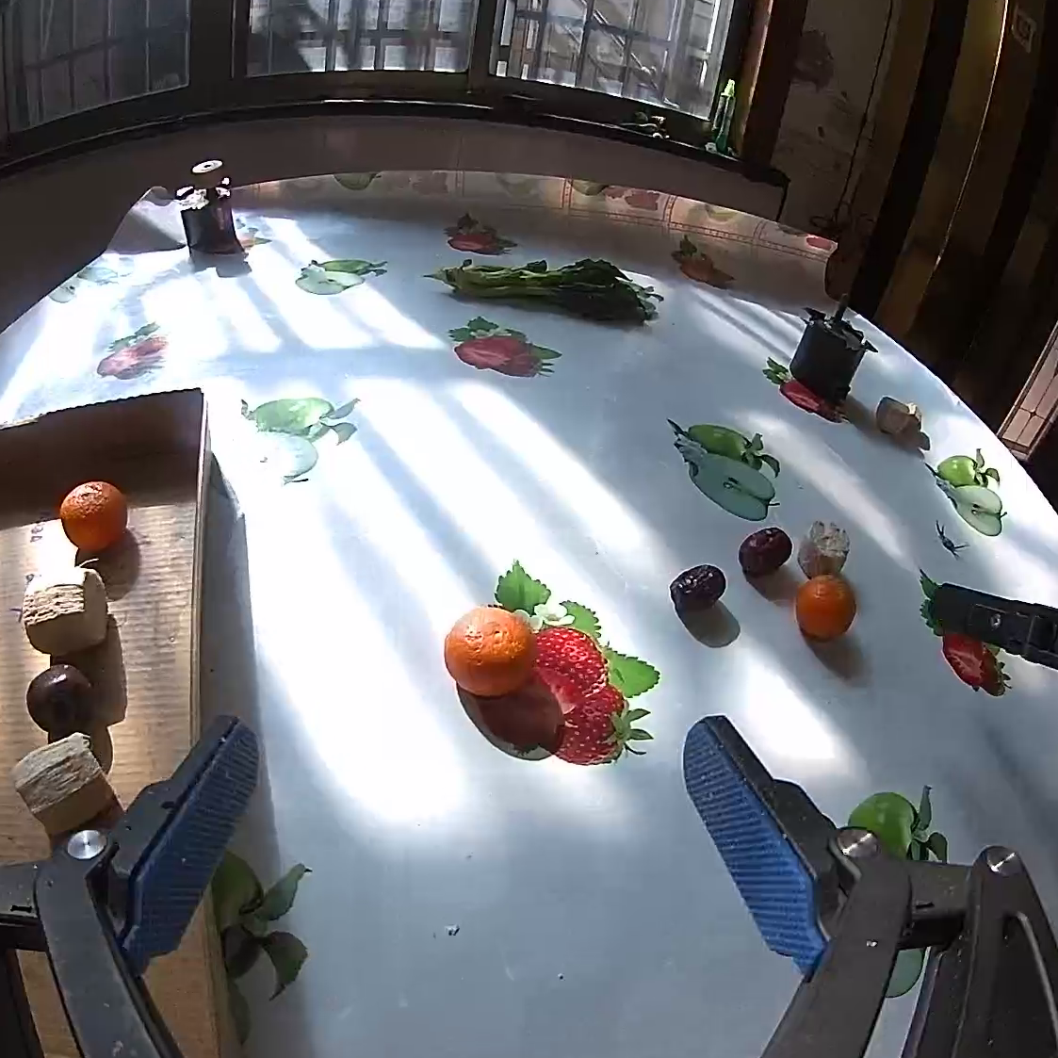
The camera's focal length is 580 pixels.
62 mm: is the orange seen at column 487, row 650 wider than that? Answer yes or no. No
